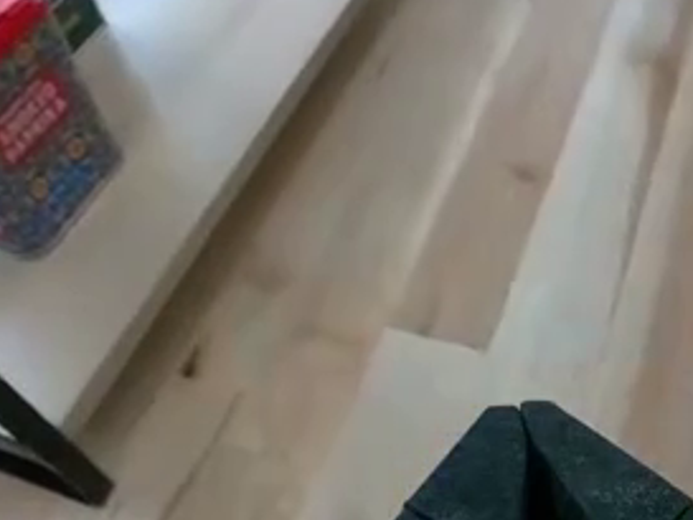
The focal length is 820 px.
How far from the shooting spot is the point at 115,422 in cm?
33.3

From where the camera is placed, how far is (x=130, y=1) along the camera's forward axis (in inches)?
17.10

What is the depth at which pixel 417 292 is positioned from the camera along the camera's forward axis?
348 mm

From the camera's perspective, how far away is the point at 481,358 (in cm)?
32.3

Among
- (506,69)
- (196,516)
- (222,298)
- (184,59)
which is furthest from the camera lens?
(506,69)

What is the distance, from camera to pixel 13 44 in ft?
0.974

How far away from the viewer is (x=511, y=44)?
1.447 feet

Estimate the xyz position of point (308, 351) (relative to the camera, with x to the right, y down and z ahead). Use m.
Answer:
(-0.015, 0.038, 0.339)

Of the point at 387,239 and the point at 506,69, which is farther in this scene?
the point at 506,69

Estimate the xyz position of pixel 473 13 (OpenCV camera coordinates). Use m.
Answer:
(0.072, -0.138, 0.462)

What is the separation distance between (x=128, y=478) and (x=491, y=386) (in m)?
0.142

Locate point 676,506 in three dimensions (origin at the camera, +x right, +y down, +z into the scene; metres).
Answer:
(0.030, 0.022, 0.070)

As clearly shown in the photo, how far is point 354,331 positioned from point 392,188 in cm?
8.0

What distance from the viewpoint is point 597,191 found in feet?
1.204

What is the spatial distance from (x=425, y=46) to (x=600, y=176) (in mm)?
132

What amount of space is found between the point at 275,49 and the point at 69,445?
205 mm

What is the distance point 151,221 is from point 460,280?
0.128 metres

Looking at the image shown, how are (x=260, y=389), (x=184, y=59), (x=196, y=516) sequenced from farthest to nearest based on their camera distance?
(x=184, y=59) → (x=260, y=389) → (x=196, y=516)

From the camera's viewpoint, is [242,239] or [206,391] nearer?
[206,391]

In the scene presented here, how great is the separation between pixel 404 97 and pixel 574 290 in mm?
148

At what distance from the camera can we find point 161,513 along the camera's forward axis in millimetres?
305

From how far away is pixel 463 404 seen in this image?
312 millimetres
